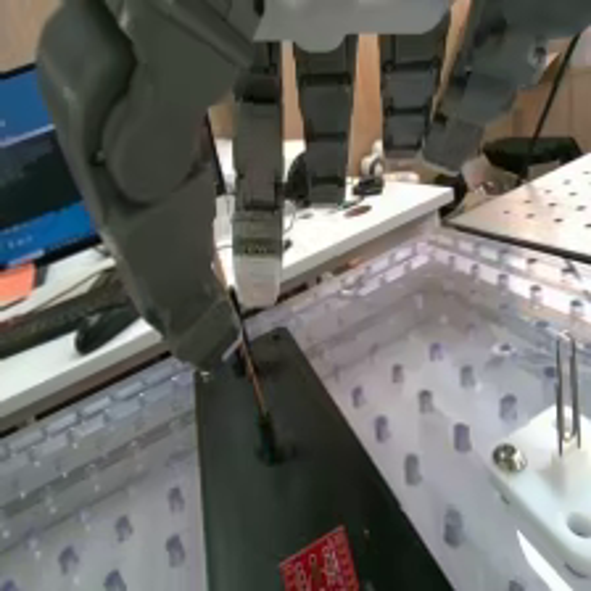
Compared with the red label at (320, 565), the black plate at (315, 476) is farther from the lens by 1.9 in.
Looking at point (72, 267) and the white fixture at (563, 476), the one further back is point (72, 267).
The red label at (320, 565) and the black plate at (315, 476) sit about 1.9 in from each other.
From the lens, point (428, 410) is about 6.7 in away.
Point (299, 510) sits 5.4 in from the camera.
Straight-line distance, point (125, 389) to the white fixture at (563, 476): 10.9 in.
